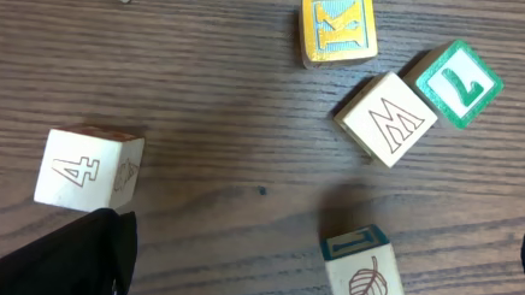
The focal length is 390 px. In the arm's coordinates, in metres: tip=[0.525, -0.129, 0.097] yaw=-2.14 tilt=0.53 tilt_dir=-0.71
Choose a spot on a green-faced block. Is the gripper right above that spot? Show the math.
Green-faced block: at (453, 81)
Where the gripper would land: (295, 177)
Offset right in the image ~ 0.067 m
Offset up in the image ~ 0.046 m
Image right, in the arm's axes = (cos(yaw), sin(yaw)) = (cos(-2.14), sin(-2.14)) = (-0.539, -0.842)
Image up, in the arm's axes = (-sin(yaw), cos(yaw)) = (0.842, -0.539)
Move = offset right * image right + offset up * image up = 0.067 * (-0.539, -0.842) + 0.046 * (0.842, -0.539) = (0.003, -0.081) m
Target = tip + move = (0.525, -0.129) + (0.003, -0.081) = (0.528, -0.210) m
Distance to move = sqrt(0.003**2 + (-0.081)**2) = 0.081 m
Lined up (within 0.02 m)? 0.081 >= 0.02, so no
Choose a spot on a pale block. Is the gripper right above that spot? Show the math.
Pale block: at (92, 158)
Where the gripper would land: (295, 177)
Offset right in the image ~ -0.084 m
Offset up in the image ~ 0.013 m
Image right, in the arm's axes = (cos(yaw), sin(yaw)) = (cos(-2.14), sin(-2.14)) = (-0.539, -0.842)
Image up, in the arm's axes = (-sin(yaw), cos(yaw)) = (0.842, -0.539)
Move = offset right * image right + offset up * image up = -0.084 * (-0.539, -0.842) + 0.013 * (0.842, -0.539) = (0.056, 0.064) m
Target = tip + move = (0.525, -0.129) + (0.056, 0.064) = (0.581, -0.065) m
Distance to move = sqrt(0.056**2 + 0.064**2) = 0.085 m
Lined up (within 0.02 m)? 0.085 >= 0.02, so no
